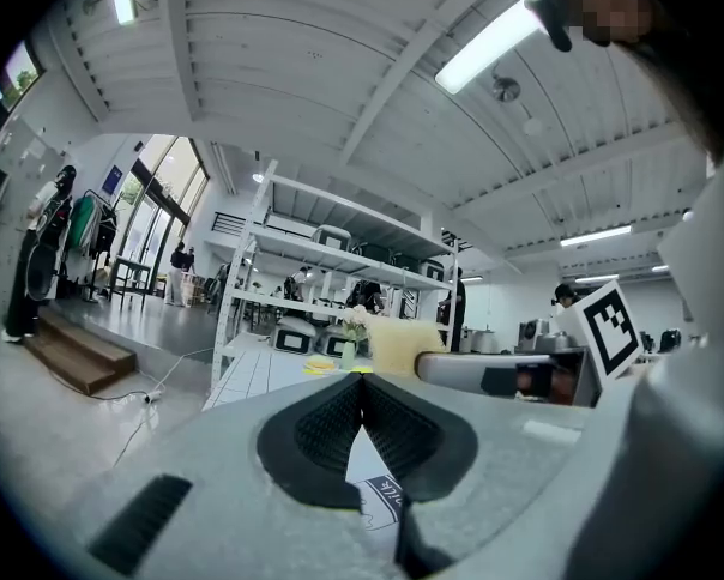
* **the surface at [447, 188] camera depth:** 228.5 cm.
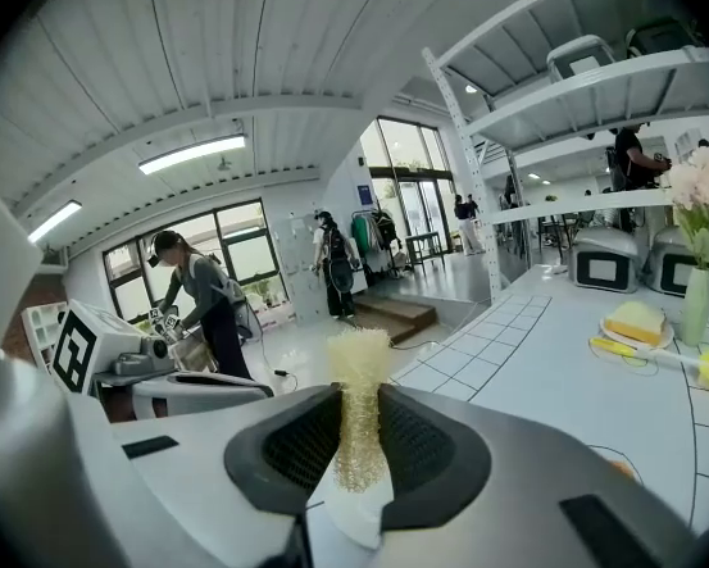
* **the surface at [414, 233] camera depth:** 484.8 cm.
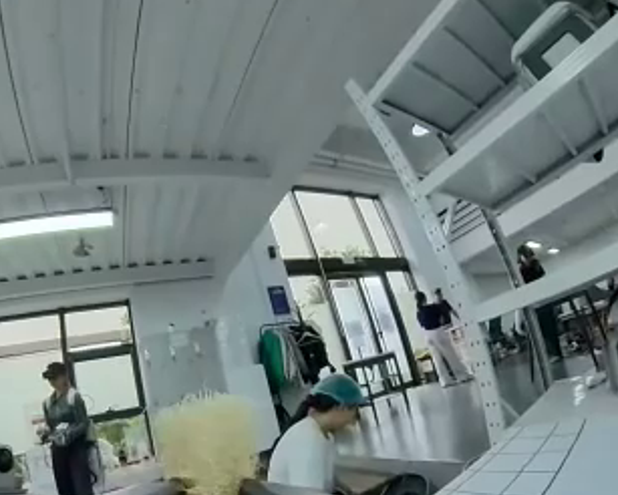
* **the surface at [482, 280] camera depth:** 700.9 cm.
